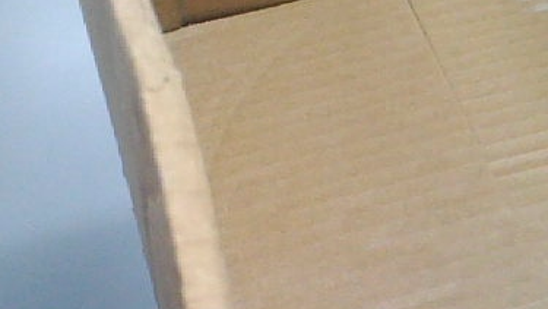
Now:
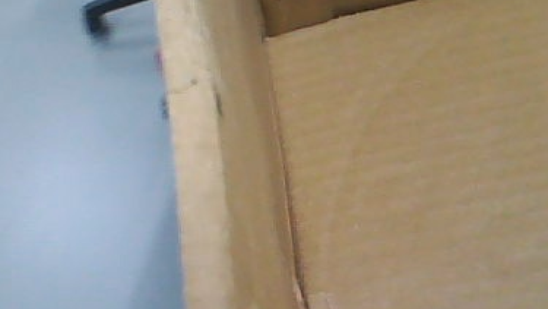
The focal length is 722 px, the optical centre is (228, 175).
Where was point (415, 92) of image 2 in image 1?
[272, 101]
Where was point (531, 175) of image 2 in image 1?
[379, 173]
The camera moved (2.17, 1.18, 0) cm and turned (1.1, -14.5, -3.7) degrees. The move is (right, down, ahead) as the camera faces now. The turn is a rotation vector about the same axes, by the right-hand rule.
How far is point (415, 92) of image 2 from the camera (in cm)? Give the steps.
Match in image 1: (272, 101)
Lens distortion: small
With the camera's turn undone = (272, 101) rotated by (-1.1, 14.5, 3.7) degrees = (467, 121)
Parallax in x = 467 - 415 = 52 px
Pixels from centre = 467 - 228 = 239 px
Depth = (focal length · move right - pixels from centre · move ahead) / parallax = (722 · 2.17 - 239 · 0) / 52 = (1566.74 - 0) / 52 = 1566.74 / 52 = 30.1 cm
